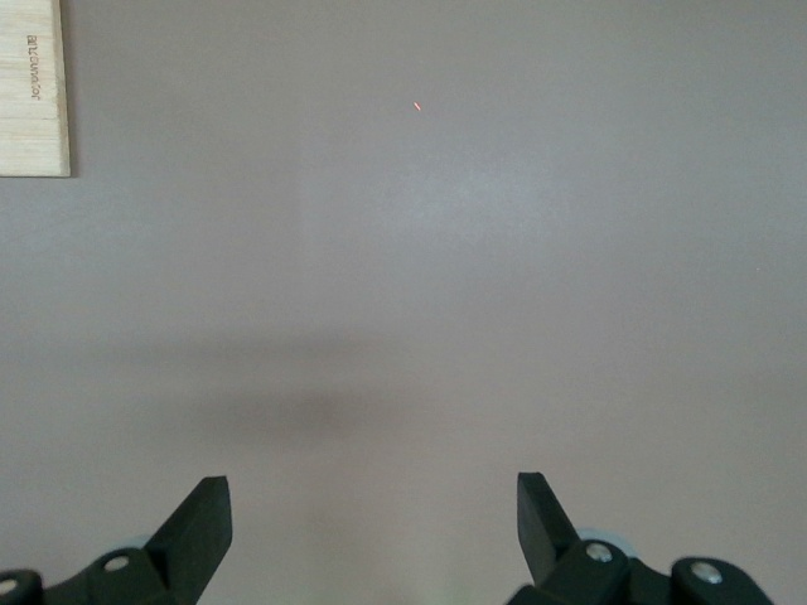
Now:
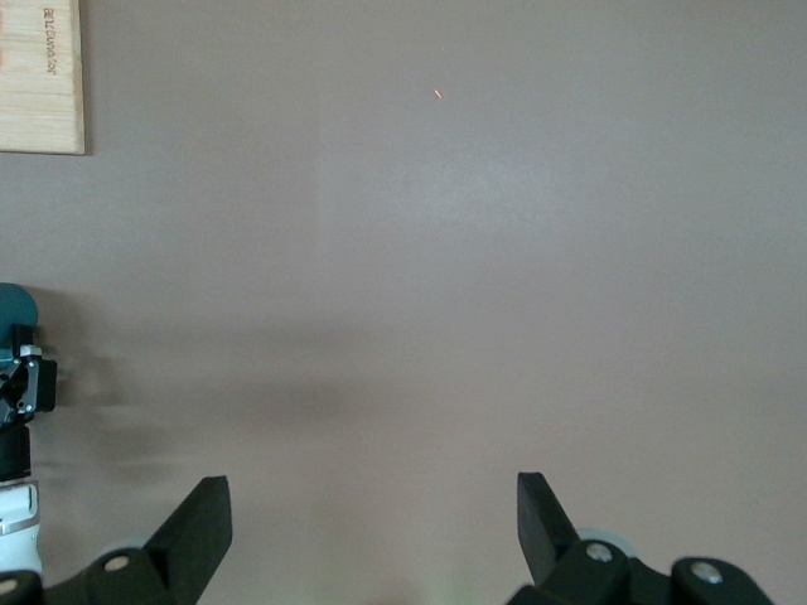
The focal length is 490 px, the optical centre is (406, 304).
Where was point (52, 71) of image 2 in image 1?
[36, 96]
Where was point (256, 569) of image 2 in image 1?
[252, 584]
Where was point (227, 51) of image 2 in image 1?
[208, 70]
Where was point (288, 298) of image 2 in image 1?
[275, 312]
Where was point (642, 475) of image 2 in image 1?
[635, 478]
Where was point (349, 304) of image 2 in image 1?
[337, 316]
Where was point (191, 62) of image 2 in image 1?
[172, 83]
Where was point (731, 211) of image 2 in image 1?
[713, 212]
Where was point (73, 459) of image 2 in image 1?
[66, 479]
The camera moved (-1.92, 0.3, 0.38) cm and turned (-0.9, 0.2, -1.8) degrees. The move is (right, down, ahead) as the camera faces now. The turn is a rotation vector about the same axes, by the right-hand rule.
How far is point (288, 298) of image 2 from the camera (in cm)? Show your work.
In image 1: (275, 312)
Lens distortion: small
Corrected for the turn = (275, 312) rotated by (0.9, -0.2, 1.8) degrees = (273, 300)
Parallax in x = 273 − 288 = -15 px
Pixels from centre = 273 − 406 = -133 px
Depth = (focal length × move right − pixels from centre × move ahead) / parallax = (490 × (-1.92) − (-133) × 0.38) / (-15) = (-940.8 − (-50.54)) / (-15) = -890.26 / (-15) = 59.4 cm
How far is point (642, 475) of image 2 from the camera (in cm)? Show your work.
In image 1: (635, 478)
Lens distortion: small
Corrected for the turn = (635, 478) rotated by (0.9, -0.2, 1.8) degrees = (626, 476)
Parallax in x = 626 − 642 = -16 px
Pixels from centre = 626 − 406 = 220 px
Depth = (focal length × move right − pixels from centre × move ahead) / parallax = (490 × (-1.92) − 220 × 0.38) / (-16) = (-940.8 − 83.6) / (-16) = -1024.4 / (-16) = 64.0 cm
